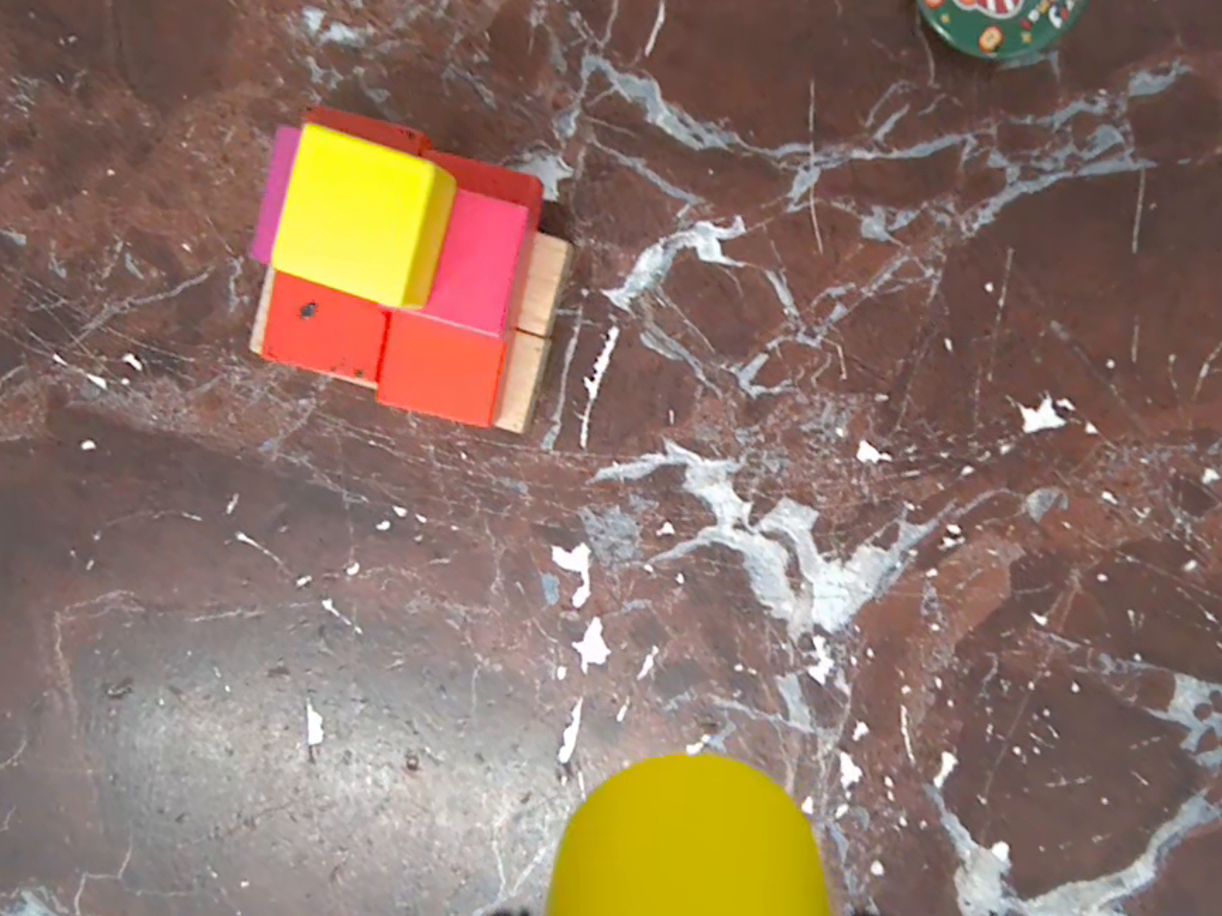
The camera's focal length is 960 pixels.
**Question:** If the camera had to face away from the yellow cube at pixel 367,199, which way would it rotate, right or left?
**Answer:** Right

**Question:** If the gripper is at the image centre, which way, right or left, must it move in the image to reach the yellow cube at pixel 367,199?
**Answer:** Left

